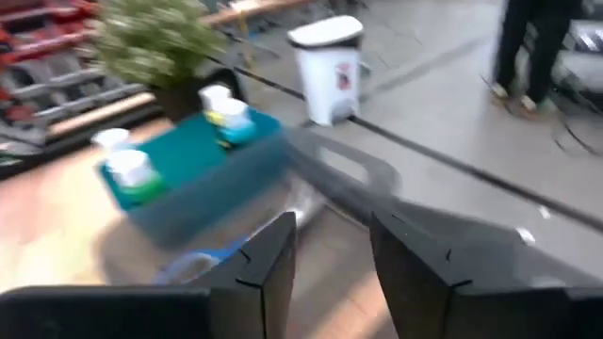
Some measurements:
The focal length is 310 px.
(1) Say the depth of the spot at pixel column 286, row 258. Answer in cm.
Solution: 8.2
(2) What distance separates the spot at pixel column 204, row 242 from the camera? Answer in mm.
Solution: 311
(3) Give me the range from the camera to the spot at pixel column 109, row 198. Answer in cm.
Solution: 39.9
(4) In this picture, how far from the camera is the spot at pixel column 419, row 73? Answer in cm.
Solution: 262.4
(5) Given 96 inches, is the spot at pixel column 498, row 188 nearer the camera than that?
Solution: Yes
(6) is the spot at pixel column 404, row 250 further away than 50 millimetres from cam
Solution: Yes
